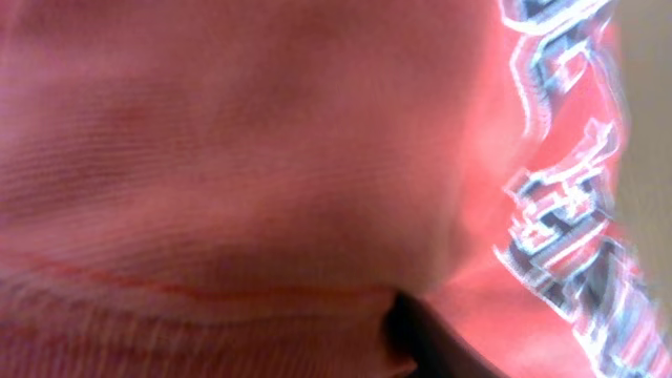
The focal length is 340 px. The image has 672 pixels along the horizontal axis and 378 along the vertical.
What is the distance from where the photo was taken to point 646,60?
0.309 m

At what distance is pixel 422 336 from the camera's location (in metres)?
0.065

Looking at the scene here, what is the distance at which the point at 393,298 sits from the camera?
7.6 cm

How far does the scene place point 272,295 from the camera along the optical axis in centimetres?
6.5

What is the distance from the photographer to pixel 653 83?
309mm
